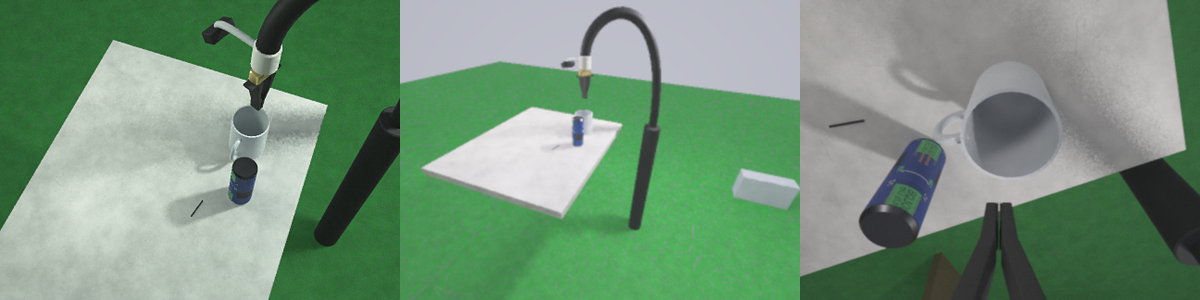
So how far away from us is the mug at (1007,123) in this picture? Give it in mm. Just the number. -> 324
Which is at less depth: the point at (924,50) or the can at (904,196)? -> can at (904,196)
If you measured from the camera, would the point at (978,25) or the point at (1059,187) be closer? -> point at (978,25)
How far is it from the mug at (1007,123) over to the can at (904,196)? Give it in mm. Just the number. -> 147
Is the point at (834,21) more than 600 millimetres from where the picture was taken? Yes or no? -> No.
What's the range from the camera to the point at (1186,151)? Give it in mm. Just the number. -> 1207
distance the point at (834,21) and the point at (924,50)
Give it in mm. Just the number. -> 95
From the camera's point of view, is the point at (1169,110) more than 500 millimetres away? Yes or no? -> No.
